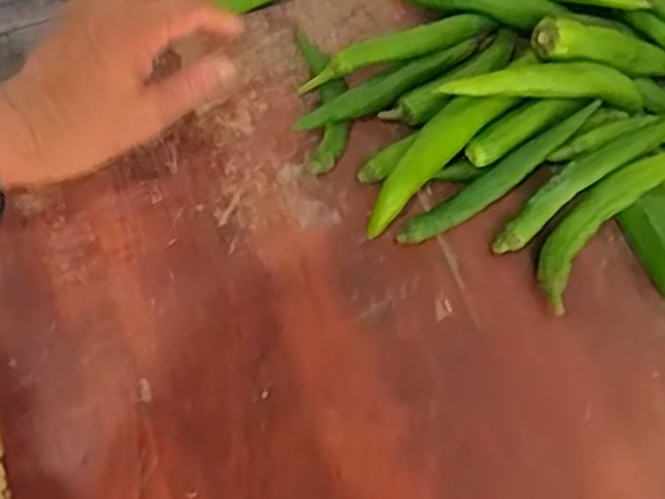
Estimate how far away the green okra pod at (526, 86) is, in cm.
45.2
